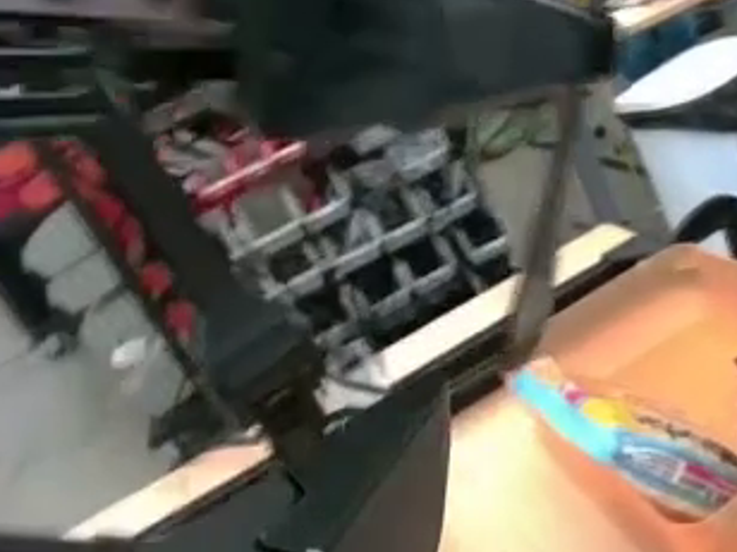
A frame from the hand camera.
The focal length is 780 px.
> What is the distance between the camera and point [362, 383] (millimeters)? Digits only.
716
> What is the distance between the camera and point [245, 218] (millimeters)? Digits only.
2217
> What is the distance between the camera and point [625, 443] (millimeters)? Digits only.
364
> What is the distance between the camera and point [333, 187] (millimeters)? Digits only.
2223
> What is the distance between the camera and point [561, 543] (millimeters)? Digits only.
473
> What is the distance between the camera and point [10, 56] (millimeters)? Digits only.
173
